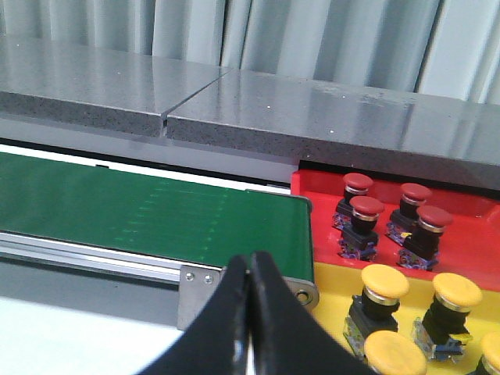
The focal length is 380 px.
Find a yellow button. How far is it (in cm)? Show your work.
Position in the image: (391, 353)
Edges: (365, 352), (421, 352)
Size in the image = 421 - 365 = 56 px
True size: about 3.5 cm
Distance from the camera = focal length * true size / size in the image = 380 * 3.5 / 56 = 23.8 cm
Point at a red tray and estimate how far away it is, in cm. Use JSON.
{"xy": [469, 246], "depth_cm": 52.1}
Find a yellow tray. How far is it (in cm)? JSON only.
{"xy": [337, 281], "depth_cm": 40.0}
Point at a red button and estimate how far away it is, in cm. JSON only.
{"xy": [433, 215], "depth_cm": 42.1}
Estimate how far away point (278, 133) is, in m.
0.588
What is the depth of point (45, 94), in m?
0.637
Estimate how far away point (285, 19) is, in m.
1.191
